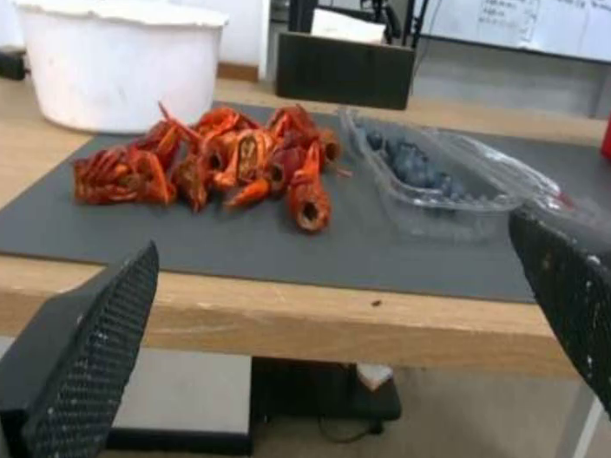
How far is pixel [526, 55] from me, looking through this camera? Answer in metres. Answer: 3.101
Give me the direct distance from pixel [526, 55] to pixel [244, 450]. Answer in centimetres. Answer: 299.2
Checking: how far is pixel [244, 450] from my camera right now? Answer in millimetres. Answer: 1157
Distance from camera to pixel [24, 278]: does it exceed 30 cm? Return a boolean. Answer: false
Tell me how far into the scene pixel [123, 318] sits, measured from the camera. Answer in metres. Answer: 0.096
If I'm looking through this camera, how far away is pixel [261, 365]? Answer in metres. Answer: 1.309
